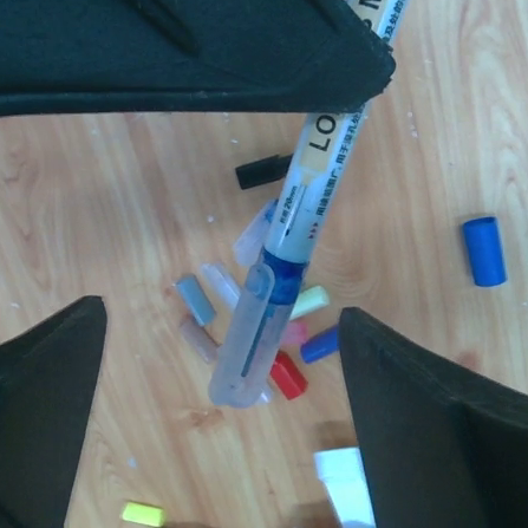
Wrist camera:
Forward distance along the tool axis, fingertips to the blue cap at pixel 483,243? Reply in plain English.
Counting only the direction the gripper points, the blue cap at pixel 483,243 is ahead of the jaw tips by 7.6 cm.
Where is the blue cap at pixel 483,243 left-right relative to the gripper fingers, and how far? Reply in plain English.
The left/right displacement of the blue cap at pixel 483,243 relative to the tool tip is 12.2 cm to the right.
